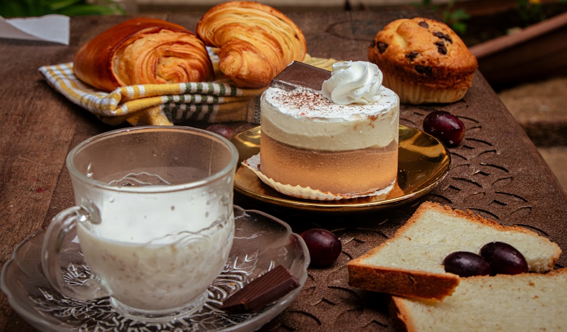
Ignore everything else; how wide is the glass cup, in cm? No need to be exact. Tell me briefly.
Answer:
roughly 8 centimetres
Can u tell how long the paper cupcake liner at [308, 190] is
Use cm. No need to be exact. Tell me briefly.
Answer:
It's 8 centimetres long.
